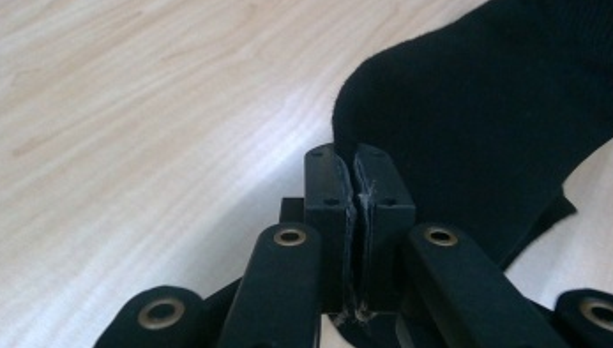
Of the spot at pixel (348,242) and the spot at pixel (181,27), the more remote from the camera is the spot at pixel (181,27).
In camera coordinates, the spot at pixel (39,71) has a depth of two hundred seventy-three millimetres.
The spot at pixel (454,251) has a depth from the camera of seventy millimetres.
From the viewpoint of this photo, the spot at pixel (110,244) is two hundred fourteen millimetres away.
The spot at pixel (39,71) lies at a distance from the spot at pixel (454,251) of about three hundred thirteen millimetres.
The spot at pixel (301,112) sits two hundred seventy-four millimetres from the camera.
